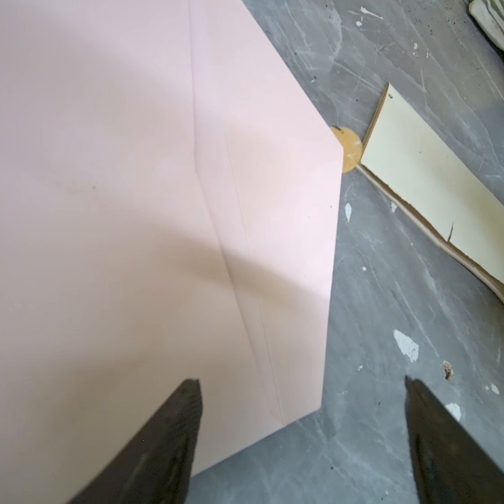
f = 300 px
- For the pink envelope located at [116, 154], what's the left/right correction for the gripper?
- 7.4 centimeters left
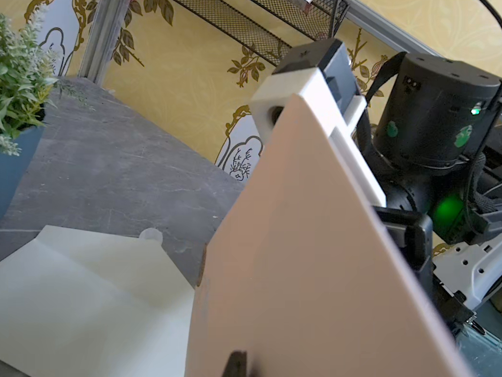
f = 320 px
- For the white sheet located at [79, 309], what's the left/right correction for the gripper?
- 16.8 centimeters left
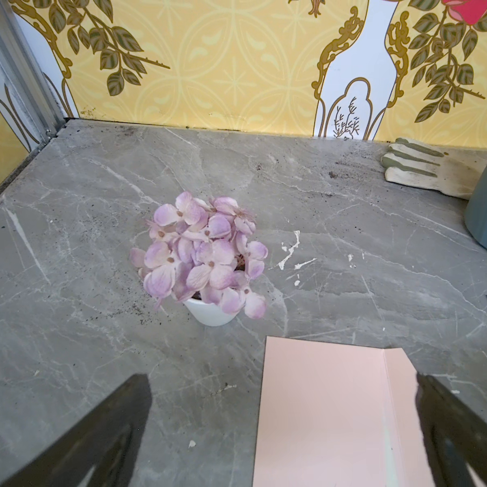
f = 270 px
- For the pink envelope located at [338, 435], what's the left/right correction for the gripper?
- 4.7 centimeters right
